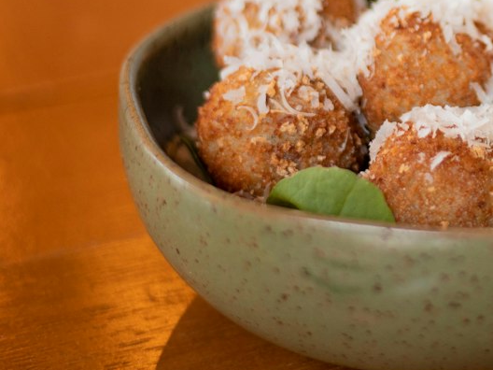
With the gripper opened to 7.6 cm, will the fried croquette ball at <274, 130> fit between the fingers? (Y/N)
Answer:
Y
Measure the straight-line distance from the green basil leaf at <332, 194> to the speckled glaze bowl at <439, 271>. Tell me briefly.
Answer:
About 3.7 cm apart.
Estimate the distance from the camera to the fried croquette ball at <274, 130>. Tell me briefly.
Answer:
It's roughly 52.7 cm from the lens.
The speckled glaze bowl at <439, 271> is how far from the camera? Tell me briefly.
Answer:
I'd estimate 48.4 cm.
